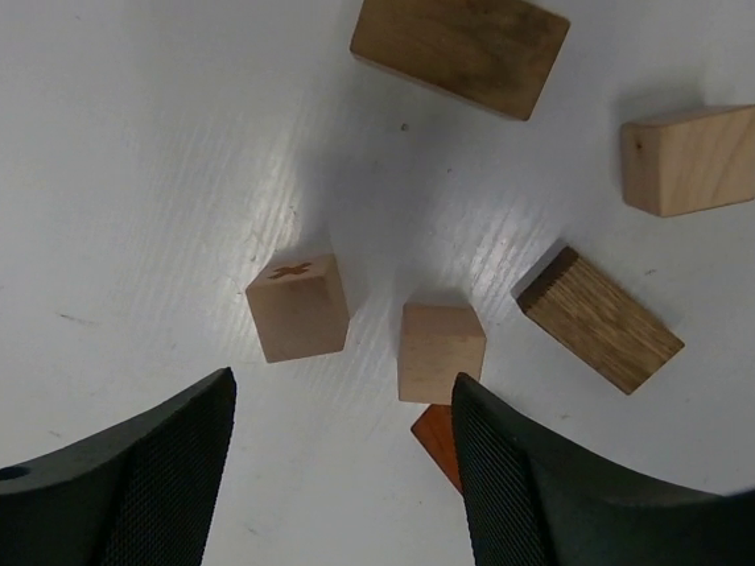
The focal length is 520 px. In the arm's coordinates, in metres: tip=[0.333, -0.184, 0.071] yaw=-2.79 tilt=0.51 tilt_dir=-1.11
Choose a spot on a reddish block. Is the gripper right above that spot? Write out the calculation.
Reddish block: at (436, 442)
Going straight down, the gripper lands at: (359, 300)
Error right in the image ≈ 0.035 m
Error up in the image ≈ -0.063 m
Image right, in the arm's axes = (cos(yaw), sin(yaw)) = (cos(-2.79), sin(-2.79)) = (-0.939, -0.344)
Image up, in the arm's axes = (-sin(yaw), cos(yaw)) = (0.344, -0.939)
Move = error right × image right + error up × image up = 0.035 × (-0.939, -0.344) + (-0.063) × (0.344, -0.939) = (-0.055, 0.047) m
New position = tip + move = (0.333, -0.184) + (-0.055, 0.047) = (0.278, -0.137) m
Distance to move = √((-0.055)² + 0.047²) = 0.072 m
Lined up (within 0.02 m)? 0.072 ≥ 0.02, so no
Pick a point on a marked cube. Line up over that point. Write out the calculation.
Marked cube: at (297, 306)
Going straight down, the gripper lands at: (359, 300)
Error right in the image ≈ -0.020 m
Error up in the image ≈ 0.007 m
Image right, in the arm's axes = (cos(yaw), sin(yaw)) = (cos(-2.79), sin(-2.79)) = (-0.939, -0.344)
Image up, in the arm's axes = (-sin(yaw), cos(yaw)) = (0.344, -0.939)
Move = error right × image right + error up × image up = -0.020 × (-0.939, -0.344) + 0.007 × (0.344, -0.939) = (0.021, 0.000) m
New position = tip + move = (0.333, -0.184) + (0.021, 0.000) = (0.354, -0.184) m
Distance to move = √(0.021² + 0.000²) = 0.021 m
Lined up to begin with (within 0.02 m)? 0.021 ≥ 0.02, so no
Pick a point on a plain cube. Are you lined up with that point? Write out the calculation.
Plain cube: at (441, 350)
Going straight down, the gripper lands at: (359, 300)
Error right in the image ≈ 0.032 m
Error up in the image ≈ -0.009 m
Image right, in the arm's axes = (cos(yaw), sin(yaw)) = (cos(-2.79), sin(-2.79)) = (-0.939, -0.344)
Image up, in the arm's axes = (-sin(yaw), cos(yaw)) = (0.344, -0.939)
Move = error right × image right + error up × image up = 0.032 × (-0.939, -0.344) + (-0.009) × (0.344, -0.939) = (-0.033, -0.003) m
New position = tip + move = (0.333, -0.184) + (-0.033, -0.003) = (0.300, -0.187) m
Distance to move = √((-0.033)² + (-0.003)²) = 0.033 m
Lined up (within 0.02 m)? 0.033 ≥ 0.02, so no
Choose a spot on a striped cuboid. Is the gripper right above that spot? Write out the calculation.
Striped cuboid: at (599, 319)
Going straight down, the gripper lands at: (359, 300)
Error right in the image ≈ 0.094 m
Error up in the image ≈ 0.000 m
Image right, in the arm's axes = (cos(yaw), sin(yaw)) = (cos(-2.79), sin(-2.79)) = (-0.939, -0.344)
Image up, in the arm's axes = (-sin(yaw), cos(yaw)) = (0.344, -0.939)
Move = error right × image right + error up × image up = 0.094 × (-0.939, -0.344) + 0.000 × (0.344, -0.939) = (-0.088, -0.032) m
New position = tip + move = (0.333, -0.184) + (-0.088, -0.032) = (0.245, -0.216) m
Distance to move = √((-0.088)² + (-0.032)²) = 0.094 m
Lined up (within 0.02 m)? 0.094 ≥ 0.02, so no
